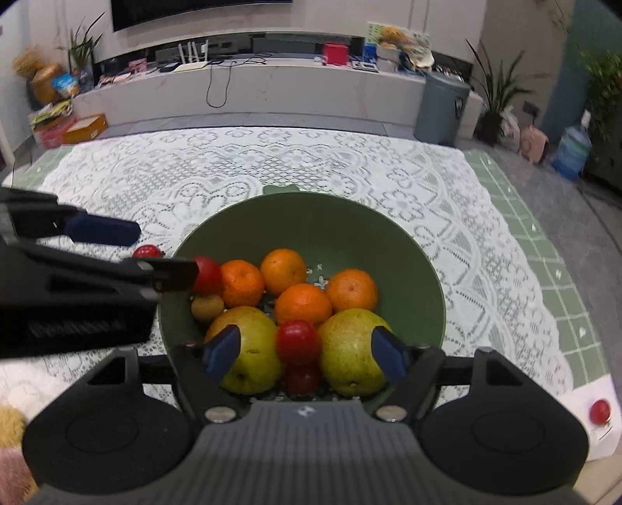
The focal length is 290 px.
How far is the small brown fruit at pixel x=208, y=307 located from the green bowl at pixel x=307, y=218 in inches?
~5in
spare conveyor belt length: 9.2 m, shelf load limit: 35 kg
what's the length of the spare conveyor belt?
9.2 m
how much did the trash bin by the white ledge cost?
can't tell from the photo
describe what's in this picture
A gripper with blue-tipped fingers is in front of a green bowl of oranges, yellow-green pears and small red fruit on a table with a white lace cloth, with a cluttered white ledge and some plants behind it.
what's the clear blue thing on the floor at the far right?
a large water bottle
